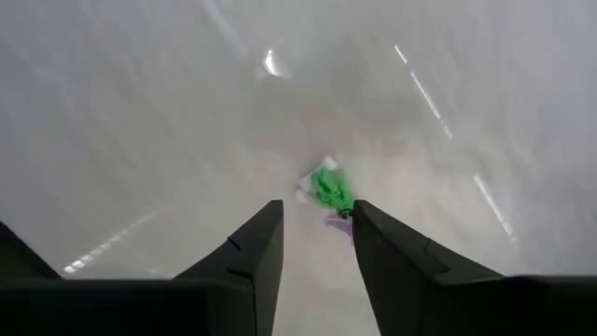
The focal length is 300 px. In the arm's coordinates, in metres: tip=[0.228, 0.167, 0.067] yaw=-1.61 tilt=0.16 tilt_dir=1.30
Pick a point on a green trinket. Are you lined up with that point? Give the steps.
Green trinket: pixel (326, 189)
Spot straight below the gripper: (334, 159)
Offset right in the image ~ -0.002 m
Offset up in the image ~ -0.015 m
Image right, in the arm's axes = (cos(yaw), sin(yaw)) = (cos(-1.61), sin(-1.61)) = (-0.039, -0.999)
Image up, in the arm's axes = (-sin(yaw), cos(yaw)) = (0.999, -0.039)
Move = offset right * image right + offset up * image up = -0.002 * (-0.039, -0.999) + (-0.015) * (0.999, -0.039) = (-0.015, 0.003) m
Target = tip + move = (0.228, 0.167) + (-0.015, 0.003) = (0.213, 0.170) m
Distance to move = sqrt((-0.015)**2 + 0.003**2) = 0.015 m
Lined up (within 0.02 m)? 0.015 < 0.02, so yes
